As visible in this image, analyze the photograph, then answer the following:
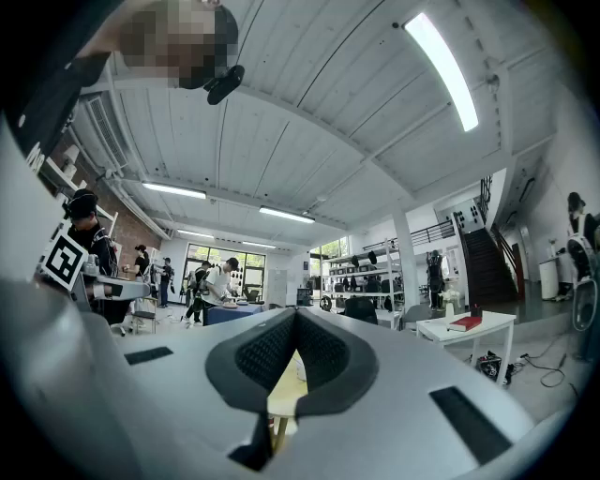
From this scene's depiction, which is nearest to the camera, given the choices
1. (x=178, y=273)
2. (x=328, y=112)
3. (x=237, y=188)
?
(x=328, y=112)

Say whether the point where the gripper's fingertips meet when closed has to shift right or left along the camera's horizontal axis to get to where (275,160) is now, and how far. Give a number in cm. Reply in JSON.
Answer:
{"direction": "left", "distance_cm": 35.1}

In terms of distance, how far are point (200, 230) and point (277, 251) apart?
336.2cm

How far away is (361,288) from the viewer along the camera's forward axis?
290.0 cm

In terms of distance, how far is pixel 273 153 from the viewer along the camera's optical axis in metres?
1.808

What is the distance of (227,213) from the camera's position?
3.475m

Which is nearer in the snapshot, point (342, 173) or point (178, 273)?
point (342, 173)

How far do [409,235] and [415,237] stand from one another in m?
5.317

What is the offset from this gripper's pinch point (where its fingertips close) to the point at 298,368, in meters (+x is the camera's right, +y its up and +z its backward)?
(0.004, -0.562, -0.421)

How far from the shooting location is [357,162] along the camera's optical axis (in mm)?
1877

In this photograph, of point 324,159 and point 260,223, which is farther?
point 260,223

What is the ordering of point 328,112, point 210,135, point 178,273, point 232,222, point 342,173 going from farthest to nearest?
point 178,273 → point 232,222 → point 342,173 → point 210,135 → point 328,112

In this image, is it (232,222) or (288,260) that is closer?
(232,222)

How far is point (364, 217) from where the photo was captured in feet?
11.135

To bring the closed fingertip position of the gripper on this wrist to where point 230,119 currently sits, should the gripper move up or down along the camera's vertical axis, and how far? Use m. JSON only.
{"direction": "up", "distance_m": 1.453}

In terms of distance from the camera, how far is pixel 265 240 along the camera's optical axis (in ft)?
16.766

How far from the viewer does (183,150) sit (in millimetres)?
1583

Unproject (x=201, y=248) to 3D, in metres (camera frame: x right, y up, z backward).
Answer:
(-4.088, -0.443, -5.216)

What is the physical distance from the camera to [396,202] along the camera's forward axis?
2.660 metres

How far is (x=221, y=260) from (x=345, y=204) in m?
5.243

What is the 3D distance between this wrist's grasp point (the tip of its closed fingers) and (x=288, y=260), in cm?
653.6

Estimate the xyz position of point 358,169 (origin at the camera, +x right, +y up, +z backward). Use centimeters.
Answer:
(91.2, 106.4, -196.3)

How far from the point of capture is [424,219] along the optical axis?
5.732 meters

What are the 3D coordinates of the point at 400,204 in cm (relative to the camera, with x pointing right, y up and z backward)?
(214.0, 70.7, -258.0)

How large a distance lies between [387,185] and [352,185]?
2.144 ft

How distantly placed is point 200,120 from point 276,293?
19.747 feet

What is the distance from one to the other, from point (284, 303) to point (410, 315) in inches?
197.41
